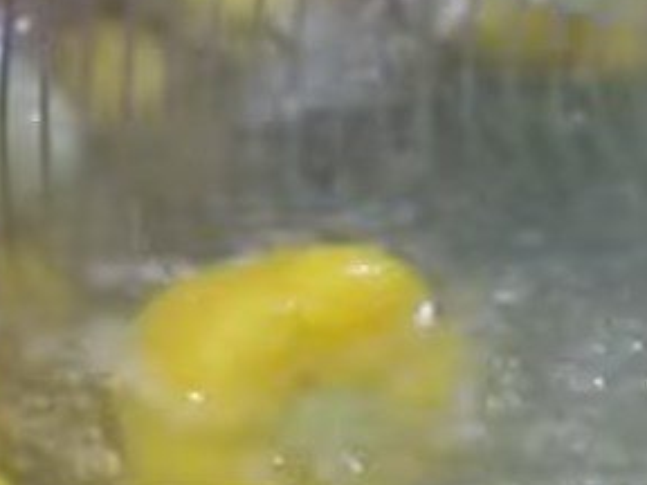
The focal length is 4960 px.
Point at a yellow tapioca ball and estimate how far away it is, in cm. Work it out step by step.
Location: (277, 362)
Edge pixels: (120, 416), (430, 304)
Size in pixels = √((430 − 120)² + (416 − 304)²) = 330 px
Real size ≈ 3.9 cm
Depth = focal length × real size ÷ size in pixels = 4960 × 3.9 ÷ 330 = 58.6 cm
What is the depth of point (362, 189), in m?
0.63
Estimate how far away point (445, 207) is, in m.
0.63
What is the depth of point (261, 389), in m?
0.58
